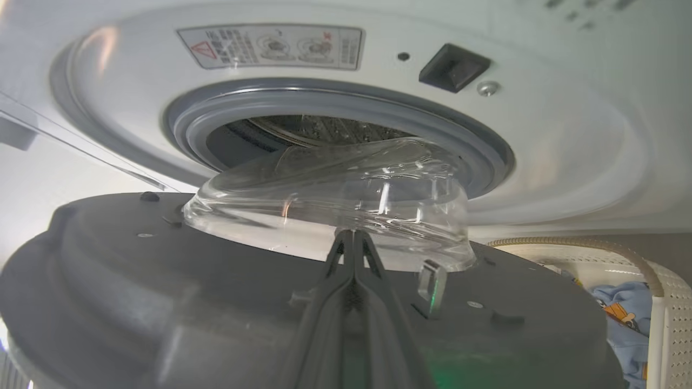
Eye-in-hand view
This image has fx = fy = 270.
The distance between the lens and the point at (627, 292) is 35.6 centimetres.
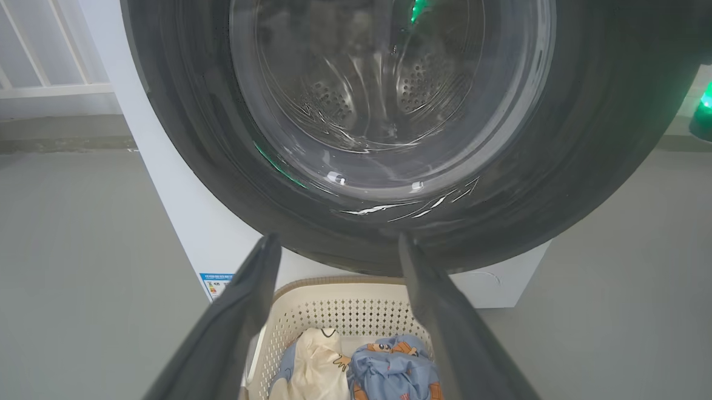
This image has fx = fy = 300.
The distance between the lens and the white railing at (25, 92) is 97.1 centimetres.
